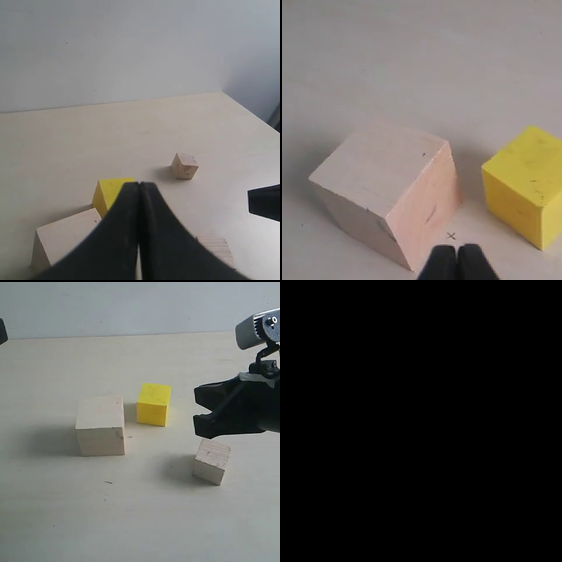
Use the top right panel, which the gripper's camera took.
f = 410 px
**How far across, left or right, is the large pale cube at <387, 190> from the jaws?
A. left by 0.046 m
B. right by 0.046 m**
A.

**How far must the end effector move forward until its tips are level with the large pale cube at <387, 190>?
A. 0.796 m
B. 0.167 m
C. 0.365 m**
B.

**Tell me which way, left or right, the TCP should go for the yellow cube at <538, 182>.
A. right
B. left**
A.

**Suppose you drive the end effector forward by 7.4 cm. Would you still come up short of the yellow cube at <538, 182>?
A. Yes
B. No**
A.

